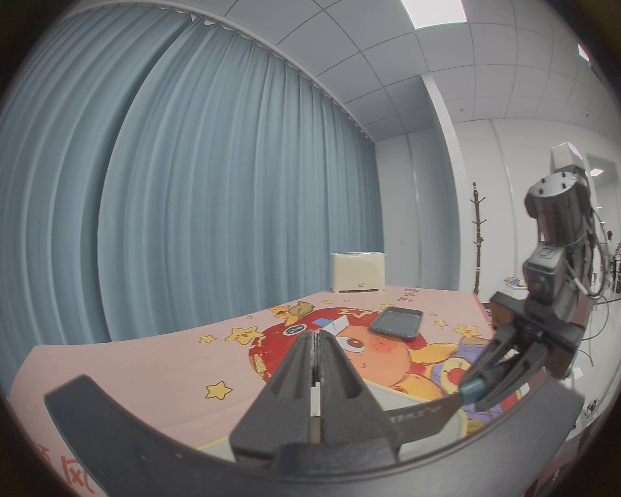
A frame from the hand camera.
Q: depth from camera for the surface at <430, 237>
Answer in a sentence.
A: The estimated depth of the surface at <430, 237> from the camera is 228.1 centimeters.
Q: Does the surface at <181, 225> lie farther from the camera than the surface at <389, 335>? Return a boolean.
A: true
Q: Report the depth value at the surface at <365, 365>. Answer in a sentence.
A: The scene depth at the surface at <365, 365> is 23.2 centimeters.
Q: From this vantage point, how far off is the surface at <434, 211>? Answer in a sentence.
A: The distance between the lens and the surface at <434, 211> is 222.5 centimeters.
Q: From this vantage point, how far off is the surface at <385, 181>? Answer in a sentence.
A: Looking through the camera, the surface at <385, 181> is about 275.5 centimeters away.
Q: Range to the surface at <259, 177>? Answer in a sentence.
A: The surface at <259, 177> lies at roughly 102.5 centimeters from the camera.
Q: What is the true 3D distance from the surface at <430, 237> to the surface at <434, 211>? Reply in plain English.
A: Straight-line distance, the surface at <430, 237> to the surface at <434, 211>: 40.5 centimeters.
